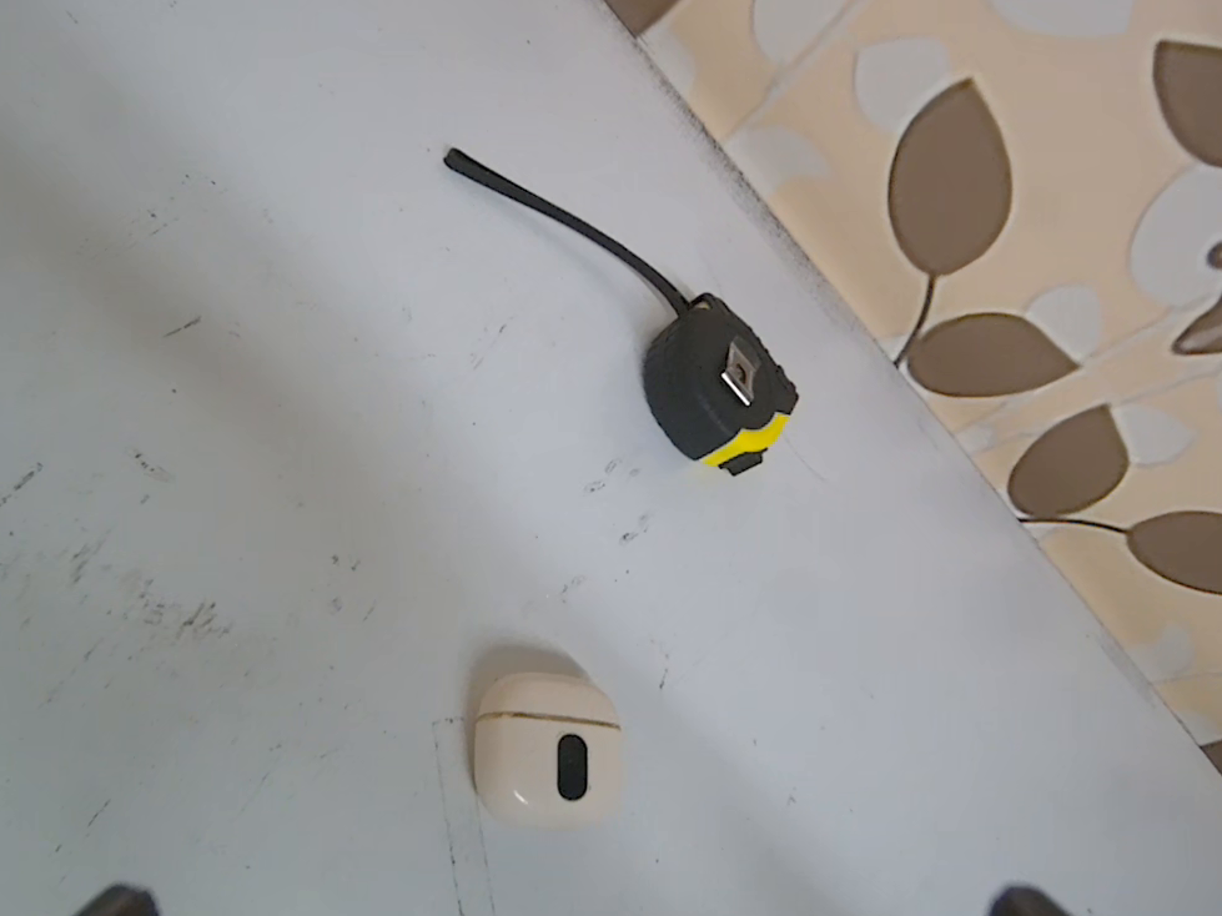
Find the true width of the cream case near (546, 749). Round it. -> 5 cm.
